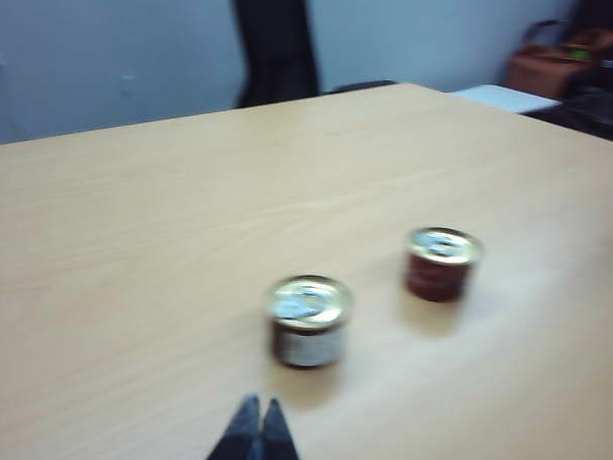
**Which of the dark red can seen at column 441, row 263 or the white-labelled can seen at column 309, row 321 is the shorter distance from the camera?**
When the dark red can seen at column 441, row 263 and the white-labelled can seen at column 309, row 321 are compared by distance to the camera, the closer is the white-labelled can.

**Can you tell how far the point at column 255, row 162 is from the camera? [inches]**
The depth of the point at column 255, row 162 is 24.5 in.

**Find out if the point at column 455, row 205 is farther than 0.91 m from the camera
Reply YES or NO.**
NO

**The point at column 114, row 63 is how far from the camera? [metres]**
From the lens, the point at column 114, row 63 is about 1.945 m away.

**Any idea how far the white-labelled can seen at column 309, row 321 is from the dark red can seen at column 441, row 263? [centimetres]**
The distance separating the white-labelled can seen at column 309, row 321 and the dark red can seen at column 441, row 263 is roughly 12.3 cm.

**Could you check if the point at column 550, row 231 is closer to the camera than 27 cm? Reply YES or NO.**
NO

